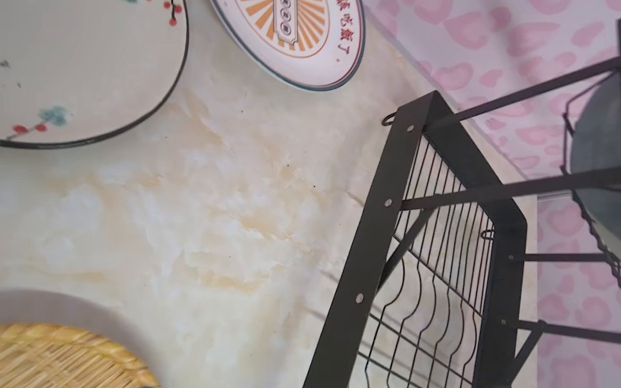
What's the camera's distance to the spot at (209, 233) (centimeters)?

27.5 centimetres

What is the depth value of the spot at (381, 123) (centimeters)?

43.4 centimetres

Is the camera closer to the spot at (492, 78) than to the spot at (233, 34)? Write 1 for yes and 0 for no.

0

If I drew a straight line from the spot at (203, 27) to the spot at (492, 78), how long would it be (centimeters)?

45.4 centimetres

